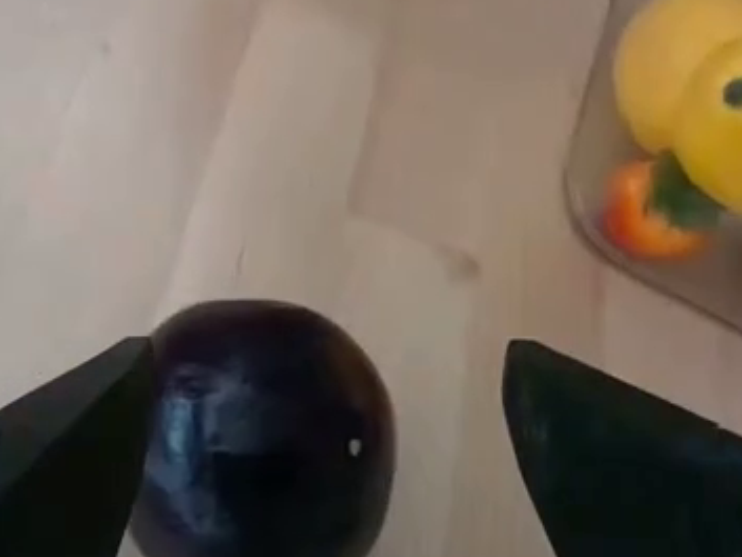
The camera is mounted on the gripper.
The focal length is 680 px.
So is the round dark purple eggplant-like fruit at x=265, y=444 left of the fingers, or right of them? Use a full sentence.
Compared with the jaws, the round dark purple eggplant-like fruit at x=265, y=444 is off to the left.
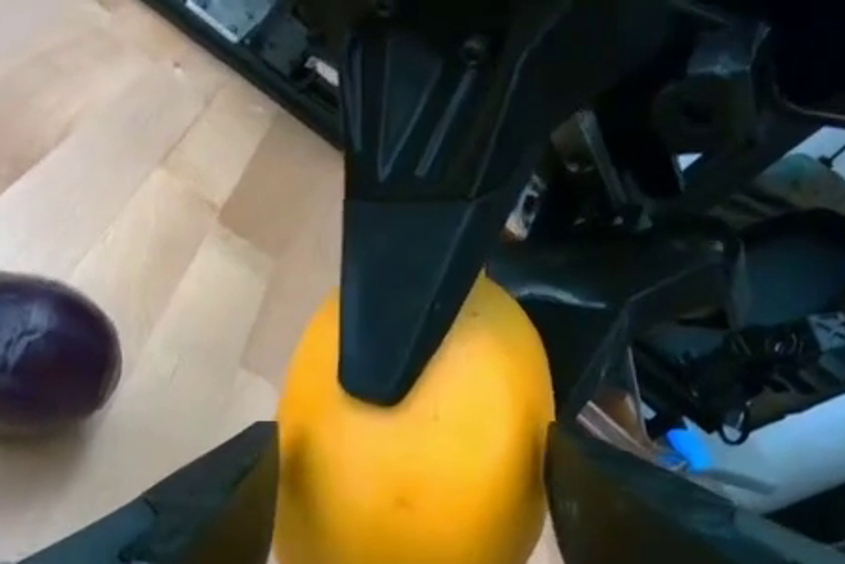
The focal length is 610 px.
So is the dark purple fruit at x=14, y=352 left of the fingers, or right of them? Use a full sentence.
Compared with the jaws, the dark purple fruit at x=14, y=352 is off to the left.
